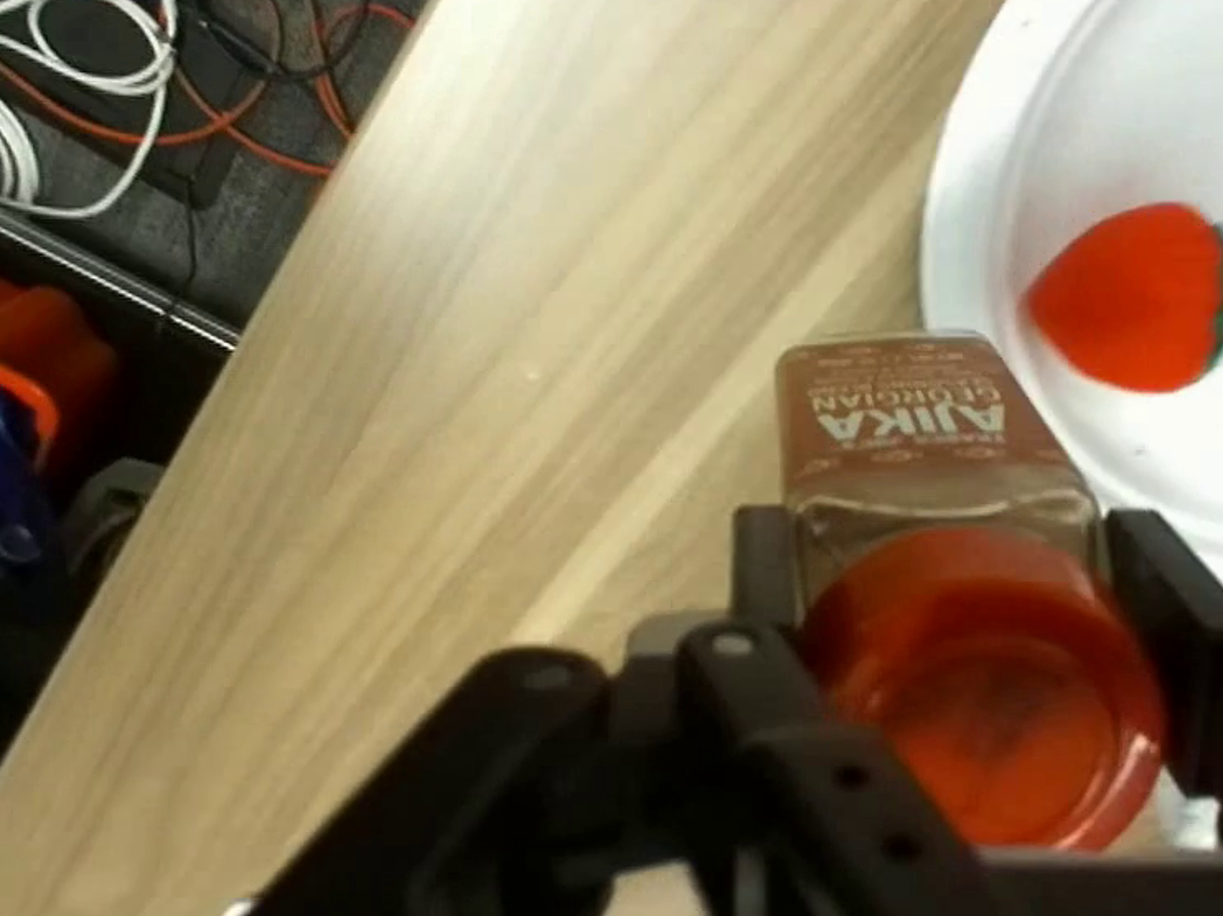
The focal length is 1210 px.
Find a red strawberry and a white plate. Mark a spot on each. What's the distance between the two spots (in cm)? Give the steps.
Red strawberry: at (1139, 295), depth ≈ 30.1 cm
White plate: at (989, 196), depth ≈ 28.9 cm
Difference in the image plane ≈ 4.6 cm
Depth difference = 30.1 - 28.9 = 1.2 cm
Total distance = sqrt(difference in the image plane^2 + depth difference^2) = sqrt(4.6^2 + 1.2^2) = 4.8 cm
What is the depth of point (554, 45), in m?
0.30
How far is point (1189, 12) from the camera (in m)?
0.28
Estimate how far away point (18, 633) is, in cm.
103.3
